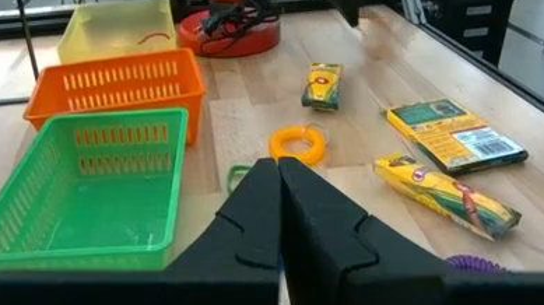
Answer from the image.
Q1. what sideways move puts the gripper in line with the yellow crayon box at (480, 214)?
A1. Right: 14.6 centimeters

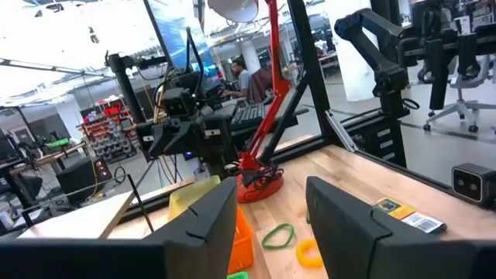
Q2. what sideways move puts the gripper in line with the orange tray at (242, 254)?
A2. Left: 2.3 centimeters

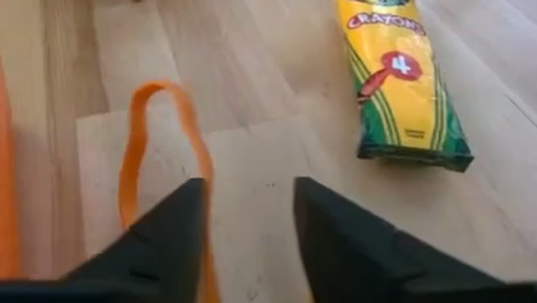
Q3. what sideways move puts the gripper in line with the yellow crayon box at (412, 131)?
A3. Right: 5.4 centimeters

